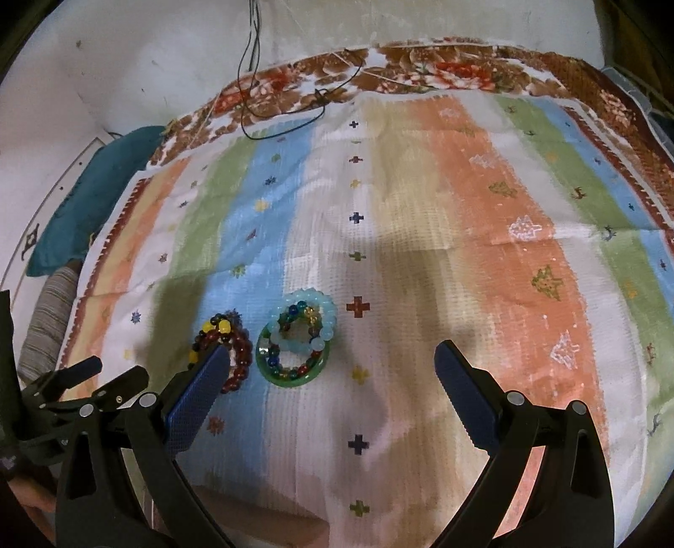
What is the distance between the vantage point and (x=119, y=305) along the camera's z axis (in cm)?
32.7

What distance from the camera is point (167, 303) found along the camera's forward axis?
0.990 ft

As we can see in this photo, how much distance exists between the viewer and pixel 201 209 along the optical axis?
15.59 inches

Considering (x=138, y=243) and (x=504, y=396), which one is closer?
(x=504, y=396)

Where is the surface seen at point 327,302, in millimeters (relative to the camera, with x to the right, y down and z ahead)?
(-8, 25, 234)

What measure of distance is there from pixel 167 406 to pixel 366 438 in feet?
0.502

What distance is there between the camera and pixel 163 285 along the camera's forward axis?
1.059ft

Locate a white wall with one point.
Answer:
[126, 63]

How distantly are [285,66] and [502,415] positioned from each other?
35.66 inches

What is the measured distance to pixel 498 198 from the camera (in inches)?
10.07

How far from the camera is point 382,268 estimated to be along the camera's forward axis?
245mm

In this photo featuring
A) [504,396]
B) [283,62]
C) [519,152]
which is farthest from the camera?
[283,62]

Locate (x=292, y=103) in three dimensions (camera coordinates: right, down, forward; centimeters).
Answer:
(-11.1, -43.6, 54.5)

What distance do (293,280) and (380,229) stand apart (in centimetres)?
10.6

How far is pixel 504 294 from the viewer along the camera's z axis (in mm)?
198

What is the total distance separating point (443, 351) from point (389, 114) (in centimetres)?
44.8

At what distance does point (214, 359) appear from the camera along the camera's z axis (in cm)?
9.7

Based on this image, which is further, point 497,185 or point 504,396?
point 497,185
